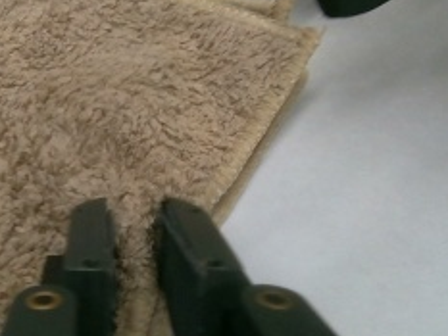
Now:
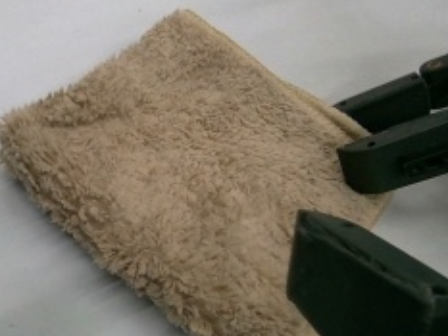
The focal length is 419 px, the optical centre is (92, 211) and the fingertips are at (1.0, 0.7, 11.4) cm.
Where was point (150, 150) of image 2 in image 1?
out of view
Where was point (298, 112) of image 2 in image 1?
out of view
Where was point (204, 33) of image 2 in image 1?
out of view
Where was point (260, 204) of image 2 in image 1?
[93, 147]
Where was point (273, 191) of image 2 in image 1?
[111, 120]
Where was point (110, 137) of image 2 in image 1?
out of view
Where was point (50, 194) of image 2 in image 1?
out of view
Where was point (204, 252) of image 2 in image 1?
[16, 244]
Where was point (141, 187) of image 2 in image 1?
out of view
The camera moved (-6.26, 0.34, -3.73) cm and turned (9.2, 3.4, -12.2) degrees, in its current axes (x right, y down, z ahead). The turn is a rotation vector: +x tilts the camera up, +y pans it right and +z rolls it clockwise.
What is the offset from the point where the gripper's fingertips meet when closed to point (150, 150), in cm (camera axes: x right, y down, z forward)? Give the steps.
Match in image 1: out of view, so can't triangulate
Estimated depth ≈ 15.8 cm
Right of the camera = (x - centre x) · depth / focal length = (150 - 92) · 15.8 / 419 = 2.2 cm
Down from the camera = (y - centre y) · depth / focal length = (150 - 211) · 15.8 / 419 = -2.3 cm
Offset = (right, down, depth) - fingertips = (2.2, -2.3, 15.8) - (1.0, 0.7, 11.4) = (1.2, -3.0, 4.4) cm
Would closing now pinch that exact spot? no
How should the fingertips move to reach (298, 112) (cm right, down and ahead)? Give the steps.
Match in image 1: out of view, so can't triangulate
Estimated depth ≈ 18.0 cm
Right of the camera = (x - centre x) · depth / focal length = (298 - 92) · 18.0 / 419 = 8.8 cm
Down from the camera = (y - centre y) · depth / focal length = (112 - 211) · 18.0 / 419 = -4.3 cm
Offset = (right, down, depth) - fingertips = (8.8, -4.3, 18.0) - (1.0, 0.7, 11.4) = (7.8, -5.0, 6.6) cm
Would closing now pinch that exact spot? no
